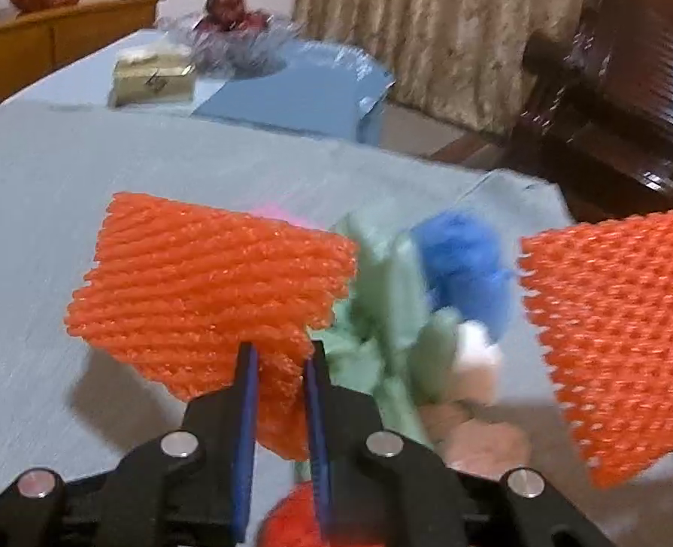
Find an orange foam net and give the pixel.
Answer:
[201, 287]

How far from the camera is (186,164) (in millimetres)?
449

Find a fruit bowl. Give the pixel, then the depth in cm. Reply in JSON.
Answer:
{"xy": [235, 34], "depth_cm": 66.1}

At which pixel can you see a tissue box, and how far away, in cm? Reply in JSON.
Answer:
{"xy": [153, 83], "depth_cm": 55.7}

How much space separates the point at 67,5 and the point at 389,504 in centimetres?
147.9

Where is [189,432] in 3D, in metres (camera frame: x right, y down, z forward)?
(-0.028, 0.031, 0.083)

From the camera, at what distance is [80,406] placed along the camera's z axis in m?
0.23

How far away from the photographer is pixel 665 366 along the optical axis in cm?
13.4

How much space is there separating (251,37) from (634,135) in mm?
1514

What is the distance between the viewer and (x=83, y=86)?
62.3 cm

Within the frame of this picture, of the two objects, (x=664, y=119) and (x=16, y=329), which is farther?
(x=664, y=119)

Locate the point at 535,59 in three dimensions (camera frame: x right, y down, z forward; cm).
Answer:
(58.7, -59.4, 113.6)

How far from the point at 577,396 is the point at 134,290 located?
0.529 ft

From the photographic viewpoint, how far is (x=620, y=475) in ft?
0.40

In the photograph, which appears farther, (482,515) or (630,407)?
(630,407)

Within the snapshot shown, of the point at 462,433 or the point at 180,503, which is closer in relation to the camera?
the point at 180,503

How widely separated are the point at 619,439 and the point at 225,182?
1.294ft

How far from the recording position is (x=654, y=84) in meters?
1.36

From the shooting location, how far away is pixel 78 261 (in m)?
0.32

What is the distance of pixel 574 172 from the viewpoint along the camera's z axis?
3.920 ft
